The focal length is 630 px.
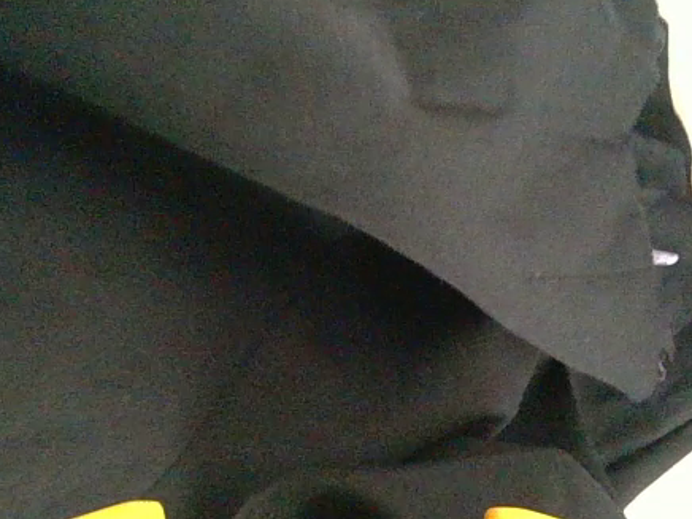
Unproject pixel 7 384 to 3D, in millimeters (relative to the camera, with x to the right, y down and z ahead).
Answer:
(-78, 29, 138)

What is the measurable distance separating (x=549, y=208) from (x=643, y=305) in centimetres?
6.7

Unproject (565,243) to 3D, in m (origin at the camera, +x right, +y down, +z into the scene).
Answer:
(0.073, -0.005, 0.213)

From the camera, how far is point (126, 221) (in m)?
0.161

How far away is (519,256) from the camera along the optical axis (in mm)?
195

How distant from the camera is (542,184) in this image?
0.678 ft

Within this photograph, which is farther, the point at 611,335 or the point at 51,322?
the point at 611,335

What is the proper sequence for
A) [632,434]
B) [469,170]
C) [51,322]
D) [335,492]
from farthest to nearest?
1. [632,434]
2. [469,170]
3. [51,322]
4. [335,492]

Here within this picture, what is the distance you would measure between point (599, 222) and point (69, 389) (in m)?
0.184

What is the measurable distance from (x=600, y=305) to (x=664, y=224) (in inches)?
2.76

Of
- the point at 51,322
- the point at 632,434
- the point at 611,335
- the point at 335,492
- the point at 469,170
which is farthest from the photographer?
the point at 632,434

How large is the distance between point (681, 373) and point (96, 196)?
0.822 ft

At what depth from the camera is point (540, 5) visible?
0.680 ft

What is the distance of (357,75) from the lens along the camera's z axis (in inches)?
5.94

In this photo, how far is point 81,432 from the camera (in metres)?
0.146

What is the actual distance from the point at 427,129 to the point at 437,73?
0.022 m

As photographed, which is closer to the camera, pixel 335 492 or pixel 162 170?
pixel 335 492

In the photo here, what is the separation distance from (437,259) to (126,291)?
3.27 inches

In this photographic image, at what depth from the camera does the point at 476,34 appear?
0.194m

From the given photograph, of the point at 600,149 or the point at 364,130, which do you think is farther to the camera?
the point at 600,149

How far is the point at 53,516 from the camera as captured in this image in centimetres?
13.5

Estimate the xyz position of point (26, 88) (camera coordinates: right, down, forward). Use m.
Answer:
(-0.073, -0.039, 0.143)

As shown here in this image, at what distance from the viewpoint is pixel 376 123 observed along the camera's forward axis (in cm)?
15.5
